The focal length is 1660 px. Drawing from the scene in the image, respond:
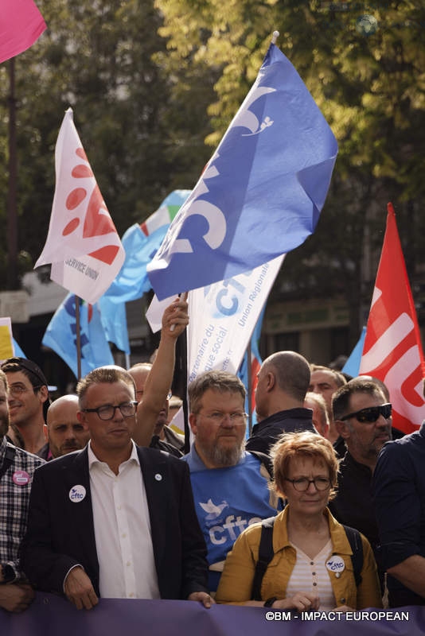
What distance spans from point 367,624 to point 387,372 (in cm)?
397

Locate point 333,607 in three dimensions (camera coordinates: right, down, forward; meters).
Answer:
(0.45, 1.09, 6.25)

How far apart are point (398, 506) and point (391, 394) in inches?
150

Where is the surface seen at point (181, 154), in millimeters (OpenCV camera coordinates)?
(-639, -3412, 34656)

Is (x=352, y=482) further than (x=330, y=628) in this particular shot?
Yes

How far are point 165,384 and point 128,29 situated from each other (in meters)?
30.3

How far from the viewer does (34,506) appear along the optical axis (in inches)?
252

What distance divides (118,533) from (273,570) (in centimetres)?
61

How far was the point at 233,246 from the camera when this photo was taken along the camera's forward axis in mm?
8355

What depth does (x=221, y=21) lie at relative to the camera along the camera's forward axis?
18753mm

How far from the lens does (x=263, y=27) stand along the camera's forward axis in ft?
58.7

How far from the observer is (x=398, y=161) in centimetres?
2570

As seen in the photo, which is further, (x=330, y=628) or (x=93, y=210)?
(x=93, y=210)

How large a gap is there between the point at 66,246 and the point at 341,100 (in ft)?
26.3

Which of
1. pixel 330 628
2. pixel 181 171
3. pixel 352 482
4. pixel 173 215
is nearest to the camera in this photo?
pixel 330 628

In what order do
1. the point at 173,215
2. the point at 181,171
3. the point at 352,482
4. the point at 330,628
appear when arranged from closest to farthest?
the point at 330,628 < the point at 352,482 < the point at 173,215 < the point at 181,171

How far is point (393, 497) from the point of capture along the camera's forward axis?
6.12 m

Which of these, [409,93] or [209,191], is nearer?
[209,191]

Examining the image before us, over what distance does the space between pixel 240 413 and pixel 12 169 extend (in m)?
24.2

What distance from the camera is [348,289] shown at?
4133cm

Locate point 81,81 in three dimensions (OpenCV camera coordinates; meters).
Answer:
(-3.03, -5.47, 38.39)

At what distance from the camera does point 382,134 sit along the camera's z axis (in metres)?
20.7

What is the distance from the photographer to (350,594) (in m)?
6.29
